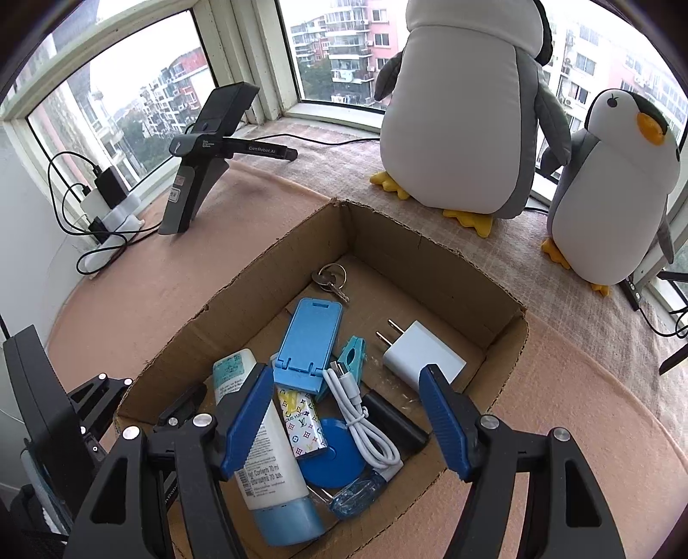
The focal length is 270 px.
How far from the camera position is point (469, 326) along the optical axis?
182 mm

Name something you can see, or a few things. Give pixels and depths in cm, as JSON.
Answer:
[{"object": "lotion tube", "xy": [267, 434], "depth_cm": 14.4}]

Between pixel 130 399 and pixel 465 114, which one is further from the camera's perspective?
pixel 465 114

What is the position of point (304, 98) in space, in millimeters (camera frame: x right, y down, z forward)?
(-85, -412, 431)

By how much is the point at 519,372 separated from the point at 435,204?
0.606 ft

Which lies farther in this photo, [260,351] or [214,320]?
[260,351]

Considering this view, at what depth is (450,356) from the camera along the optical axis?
6.32 inches

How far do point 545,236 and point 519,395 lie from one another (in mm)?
191

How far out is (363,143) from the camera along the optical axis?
356mm

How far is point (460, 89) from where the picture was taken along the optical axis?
15.2 centimetres

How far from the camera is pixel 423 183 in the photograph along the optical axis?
0.243 metres

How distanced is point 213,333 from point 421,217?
22.8 centimetres

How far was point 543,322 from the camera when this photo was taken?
0.188 meters

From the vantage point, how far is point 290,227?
27.6cm

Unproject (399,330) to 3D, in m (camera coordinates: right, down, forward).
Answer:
(0.041, 0.025, 0.199)

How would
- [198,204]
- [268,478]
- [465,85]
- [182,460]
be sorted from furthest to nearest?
[198,204] → [465,85] → [268,478] → [182,460]

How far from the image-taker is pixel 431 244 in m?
0.166

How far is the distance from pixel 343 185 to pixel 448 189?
0.431ft
